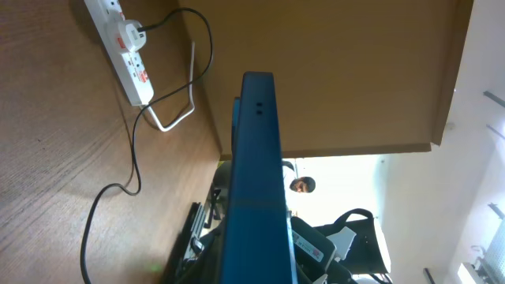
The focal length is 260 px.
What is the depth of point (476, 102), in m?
2.42
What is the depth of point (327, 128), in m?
0.93
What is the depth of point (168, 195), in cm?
60.8
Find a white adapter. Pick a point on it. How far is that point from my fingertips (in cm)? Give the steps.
Where the fingertips would meet: at (250, 233), depth ≈ 9.5 cm
White adapter: at (123, 39), depth ≈ 42.1 cm
Forward = object depth − fingertip depth = 42.1 − 9.5 = 32.6 cm
Right of the fingertips ≈ -21.3 cm
Down from the fingertips ≈ -20.4 cm
Total distance = √(forward² + right² + down²) = √(32.6² + (-21.3)² + (-20.4)²) = 44.0 cm
